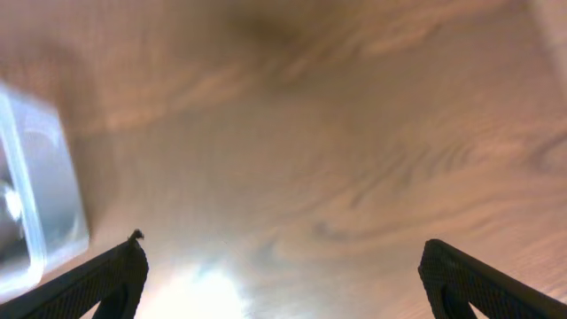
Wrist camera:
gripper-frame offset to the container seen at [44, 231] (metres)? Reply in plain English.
Move 0.204 meters left, 0.088 meters down and 0.123 meters forward.
